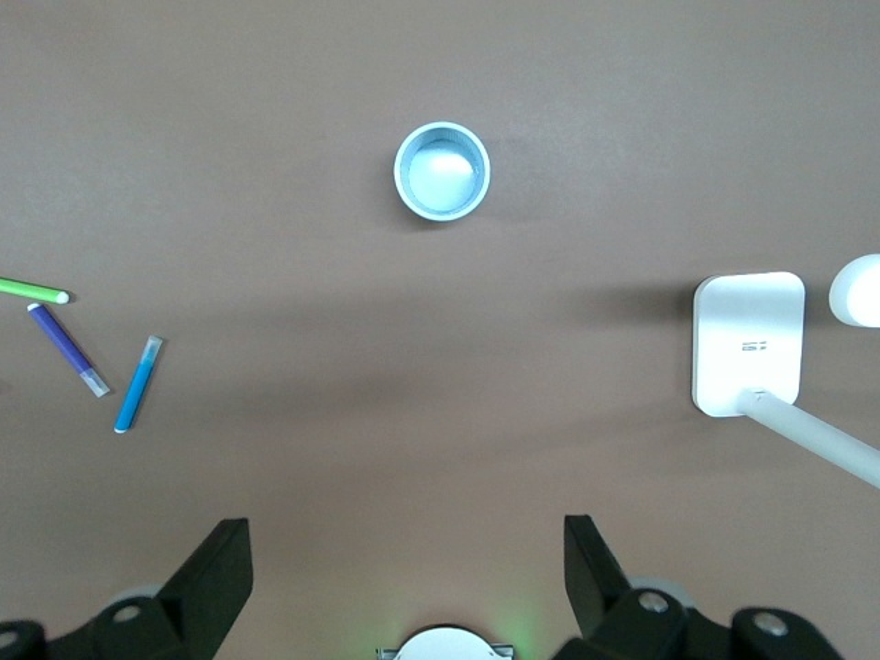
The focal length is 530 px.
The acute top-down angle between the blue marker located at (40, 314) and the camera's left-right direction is 59 degrees.
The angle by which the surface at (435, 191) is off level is 5 degrees.
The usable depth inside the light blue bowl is 9 cm.
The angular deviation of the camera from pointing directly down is 12 degrees.
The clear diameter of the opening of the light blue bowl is 8 cm.
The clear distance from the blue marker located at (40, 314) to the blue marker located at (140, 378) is 2 cm.
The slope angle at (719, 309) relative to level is 1 degree.
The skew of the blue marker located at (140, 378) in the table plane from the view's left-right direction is 63 degrees.
